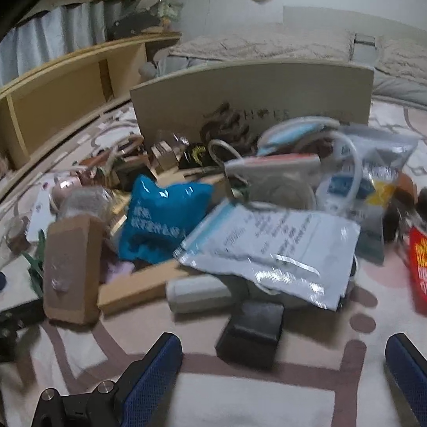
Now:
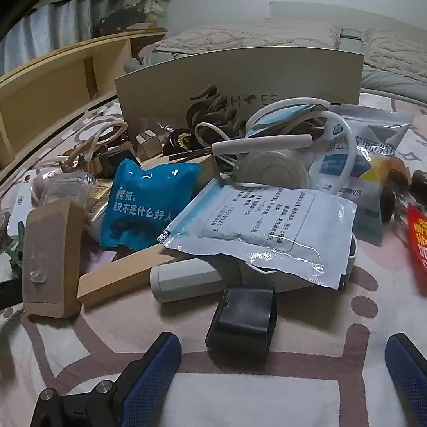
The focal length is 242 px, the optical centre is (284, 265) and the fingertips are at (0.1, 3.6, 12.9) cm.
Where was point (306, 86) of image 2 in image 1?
[317, 102]
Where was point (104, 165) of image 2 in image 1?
[121, 179]
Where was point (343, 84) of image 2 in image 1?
[353, 101]
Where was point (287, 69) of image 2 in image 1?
[299, 84]
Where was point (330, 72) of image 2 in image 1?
[340, 89]
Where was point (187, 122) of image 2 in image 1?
[201, 138]
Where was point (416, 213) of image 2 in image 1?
[418, 233]
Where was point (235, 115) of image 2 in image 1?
[247, 131]
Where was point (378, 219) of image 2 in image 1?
[380, 241]
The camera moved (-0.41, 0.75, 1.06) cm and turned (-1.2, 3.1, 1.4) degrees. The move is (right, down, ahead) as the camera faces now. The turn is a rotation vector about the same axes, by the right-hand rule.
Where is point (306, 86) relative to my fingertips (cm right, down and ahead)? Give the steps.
In image 1: (317, 102)
Lens distortion: too large to triangulate
Depth by eye ≈ 20.6 cm
Right of the camera ≈ 2.3 cm
Down from the camera ≈ -19.2 cm
From the fingertips = (right, down, depth) − fingertips = (2.3, -19.2, 20.6) − (0.1, 3.6, 12.9) = (2.2, -22.8, 7.7) cm
Is that point where the fingertips would close? no
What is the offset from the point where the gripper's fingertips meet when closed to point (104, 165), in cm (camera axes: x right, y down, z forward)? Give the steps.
In image 1: (121, 179)
Lens distortion: too large to triangulate
Depth by eye ≈ 15.1 cm
Right of the camera ≈ -15.4 cm
Down from the camera ≈ -8.5 cm
From the fingertips = (right, down, depth) − fingertips = (-15.4, -8.5, 15.1) − (0.1, 3.6, 12.9) = (-15.5, -12.1, 2.2) cm
Is that point where the fingertips would close? no
